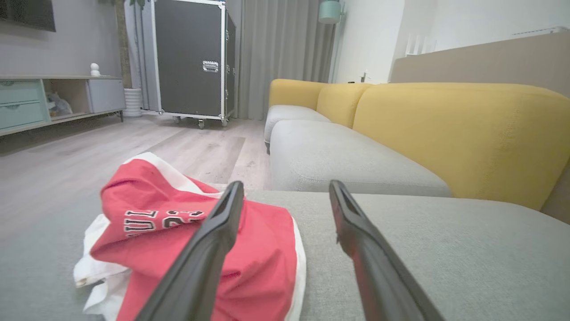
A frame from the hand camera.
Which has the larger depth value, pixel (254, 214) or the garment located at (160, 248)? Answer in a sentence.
Between the garment located at (160, 248) and pixel (254, 214), the one that lies farther from the camera is pixel (254, 214).
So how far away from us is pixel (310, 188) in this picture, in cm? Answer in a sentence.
The z-distance from the camera to pixel (310, 188) is 64.9 cm.
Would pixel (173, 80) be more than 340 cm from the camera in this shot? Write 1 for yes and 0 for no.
0
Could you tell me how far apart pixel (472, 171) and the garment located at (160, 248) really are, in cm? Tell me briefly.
Straight-line distance, pixel (472, 171) to the garment located at (160, 248): 88.6 cm.
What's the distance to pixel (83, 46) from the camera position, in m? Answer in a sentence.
The range from the camera to pixel (83, 46) is 2.159 m.
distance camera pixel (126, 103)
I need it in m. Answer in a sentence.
Along the camera's viewing axis, pixel (126, 103) is 2.594 m out.
